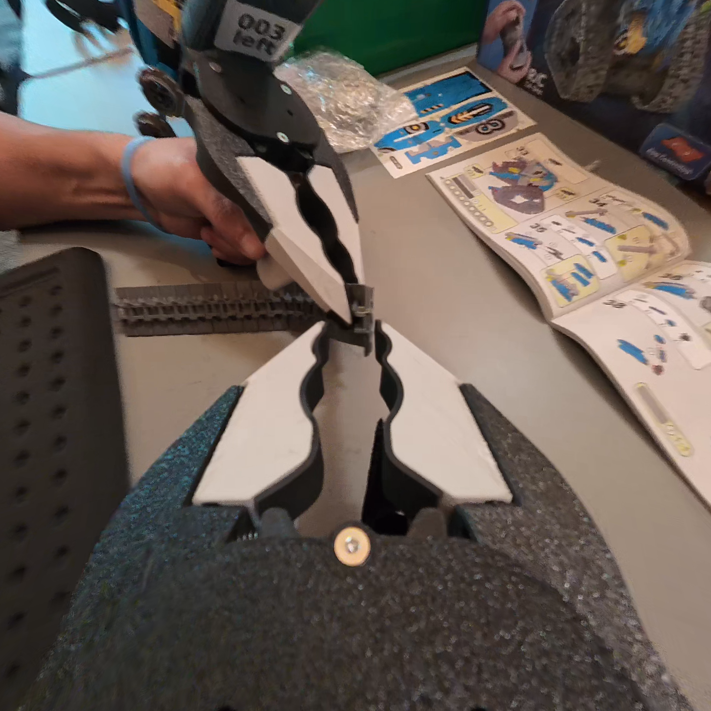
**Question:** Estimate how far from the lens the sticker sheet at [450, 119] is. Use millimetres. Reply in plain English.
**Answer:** From where the picture was taken, the sticker sheet at [450, 119] is about 326 millimetres away.

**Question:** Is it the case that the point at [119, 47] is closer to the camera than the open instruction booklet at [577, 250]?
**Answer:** no

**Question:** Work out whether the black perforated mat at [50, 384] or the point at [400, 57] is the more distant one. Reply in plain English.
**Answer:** Of the black perforated mat at [50, 384] and the point at [400, 57], the one sitting further away is the point at [400, 57].

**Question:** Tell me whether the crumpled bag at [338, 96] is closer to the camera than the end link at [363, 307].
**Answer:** no

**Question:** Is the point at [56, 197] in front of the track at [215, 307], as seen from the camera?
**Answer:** no

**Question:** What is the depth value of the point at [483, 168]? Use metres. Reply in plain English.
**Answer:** In this image, the depth of the point at [483, 168] is roughly 0.290 metres.

